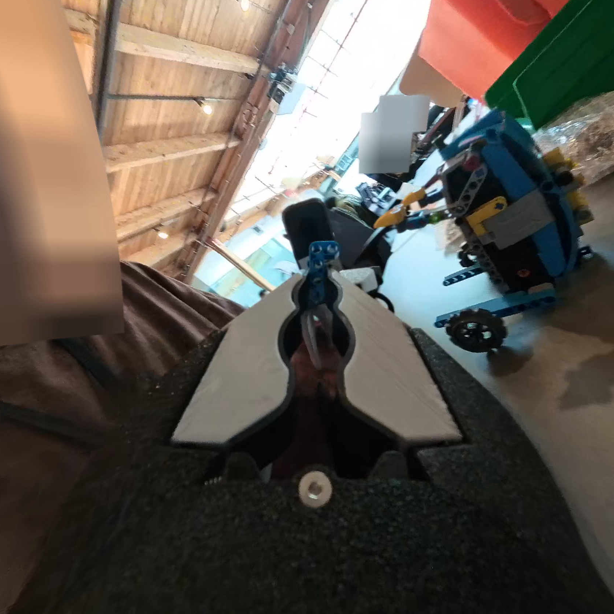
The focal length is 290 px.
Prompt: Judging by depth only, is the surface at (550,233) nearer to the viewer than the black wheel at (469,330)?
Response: Yep

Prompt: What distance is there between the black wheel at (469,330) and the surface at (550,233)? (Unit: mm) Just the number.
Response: 81

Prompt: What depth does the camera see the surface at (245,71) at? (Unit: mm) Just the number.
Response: 4043

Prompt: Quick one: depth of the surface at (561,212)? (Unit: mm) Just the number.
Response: 171

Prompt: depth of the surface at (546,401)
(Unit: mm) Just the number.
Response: 157

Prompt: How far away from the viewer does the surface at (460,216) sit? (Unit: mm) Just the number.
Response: 190

